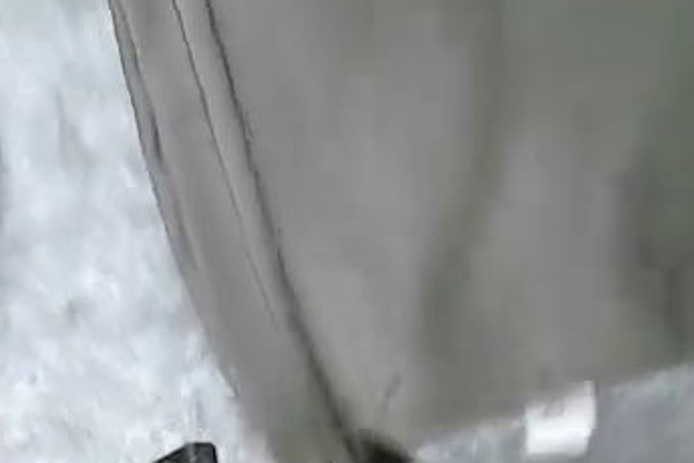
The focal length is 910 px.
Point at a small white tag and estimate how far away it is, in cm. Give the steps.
Location: (562, 423)
Opposite edges: (524, 420), (594, 420)
Size in the image = 594 - 524 = 70 px
True size ≈ 1.8 cm
Depth = focal length · true size / size in the image = 910 · 1.8 / 70 = 23.4 cm
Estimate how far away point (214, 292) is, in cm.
21.3
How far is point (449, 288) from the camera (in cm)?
20.8
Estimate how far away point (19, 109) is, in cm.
20.7
